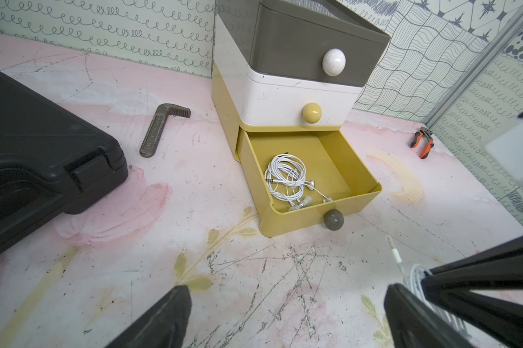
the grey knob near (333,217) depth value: 290 millimetres
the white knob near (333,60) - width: 28 millimetres
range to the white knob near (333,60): 253 millimetres
